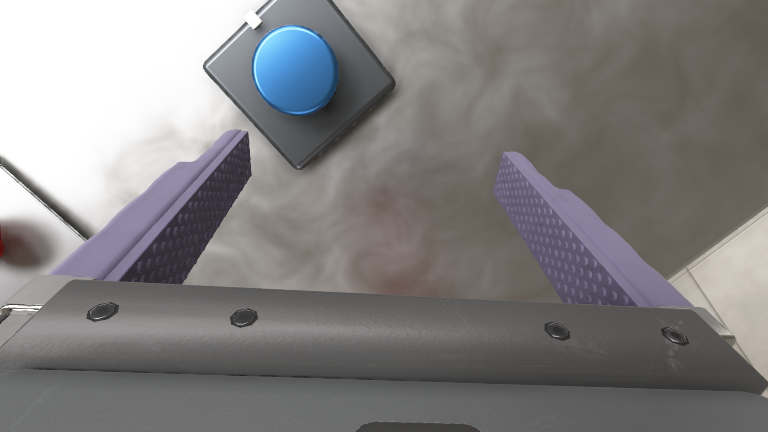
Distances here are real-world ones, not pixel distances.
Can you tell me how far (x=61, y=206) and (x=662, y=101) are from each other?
0.472 metres

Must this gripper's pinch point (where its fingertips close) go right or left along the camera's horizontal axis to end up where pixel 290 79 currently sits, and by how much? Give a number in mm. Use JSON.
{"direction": "left", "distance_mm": 56}

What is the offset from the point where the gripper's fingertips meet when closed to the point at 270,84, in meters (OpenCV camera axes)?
(-0.069, -0.057, 0.048)

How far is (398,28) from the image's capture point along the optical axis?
28.6cm

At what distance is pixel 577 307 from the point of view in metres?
0.083

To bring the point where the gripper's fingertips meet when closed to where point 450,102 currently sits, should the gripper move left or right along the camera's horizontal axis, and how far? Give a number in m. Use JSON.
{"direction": "right", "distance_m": 0.054}

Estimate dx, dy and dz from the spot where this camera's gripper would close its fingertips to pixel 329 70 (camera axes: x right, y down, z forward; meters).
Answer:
(-0.031, -0.066, 0.048)

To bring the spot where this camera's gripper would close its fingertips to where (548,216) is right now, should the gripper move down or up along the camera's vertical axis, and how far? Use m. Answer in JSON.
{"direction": "down", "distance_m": 0.028}

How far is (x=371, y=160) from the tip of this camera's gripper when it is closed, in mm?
104

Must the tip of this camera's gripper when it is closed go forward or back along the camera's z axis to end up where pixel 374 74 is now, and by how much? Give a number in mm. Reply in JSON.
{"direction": "forward", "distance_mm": 75}

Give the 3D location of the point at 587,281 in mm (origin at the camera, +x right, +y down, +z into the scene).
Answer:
(65, 21, 126)

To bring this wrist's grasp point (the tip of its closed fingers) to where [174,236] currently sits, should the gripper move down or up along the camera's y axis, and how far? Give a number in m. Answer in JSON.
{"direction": "down", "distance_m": 0.034}

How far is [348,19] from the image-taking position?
0.283 meters

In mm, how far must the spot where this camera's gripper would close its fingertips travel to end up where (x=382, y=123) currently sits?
105

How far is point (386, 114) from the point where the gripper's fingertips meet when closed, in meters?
0.107

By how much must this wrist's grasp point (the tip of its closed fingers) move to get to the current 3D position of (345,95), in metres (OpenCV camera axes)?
(-0.024, -0.059, 0.077)

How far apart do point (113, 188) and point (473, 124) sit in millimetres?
279

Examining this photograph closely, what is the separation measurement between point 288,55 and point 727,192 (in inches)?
14.54

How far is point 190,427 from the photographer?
0.171 ft

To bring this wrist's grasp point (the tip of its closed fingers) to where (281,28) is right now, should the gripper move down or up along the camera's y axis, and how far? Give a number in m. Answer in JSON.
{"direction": "up", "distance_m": 0.089}
